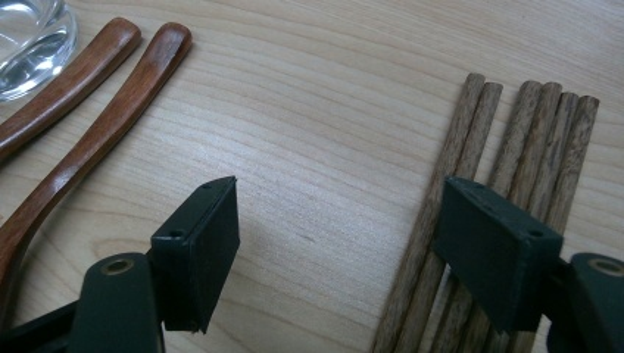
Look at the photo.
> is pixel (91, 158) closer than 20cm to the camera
yes
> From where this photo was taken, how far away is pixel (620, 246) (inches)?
Its depth is about 4.3in.
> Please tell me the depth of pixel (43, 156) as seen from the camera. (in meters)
Around 0.126m.
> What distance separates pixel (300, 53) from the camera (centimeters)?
That's 14.3cm.
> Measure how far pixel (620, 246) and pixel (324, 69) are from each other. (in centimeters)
Somewhere around 12.7cm.
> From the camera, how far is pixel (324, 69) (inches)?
It's about 5.5in away.
